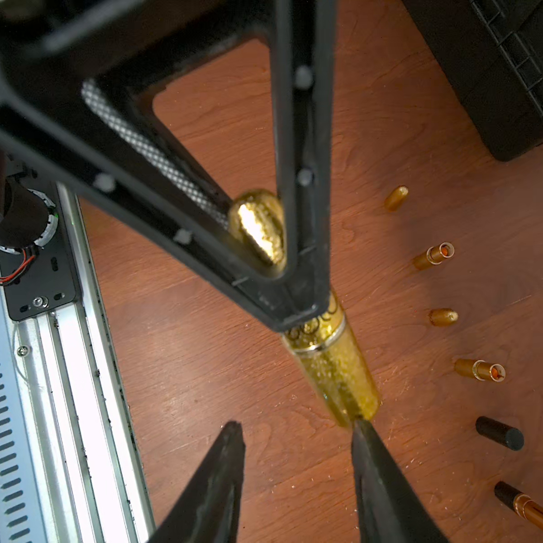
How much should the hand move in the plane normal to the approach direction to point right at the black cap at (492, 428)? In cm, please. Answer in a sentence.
To center the black cap at (492, 428) on the tool axis, the gripper moves 20.3 cm right and 20.2 cm down.
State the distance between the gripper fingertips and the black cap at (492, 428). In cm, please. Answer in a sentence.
From the end effector fingertips to the black cap at (492, 428) it is 32.8 cm.
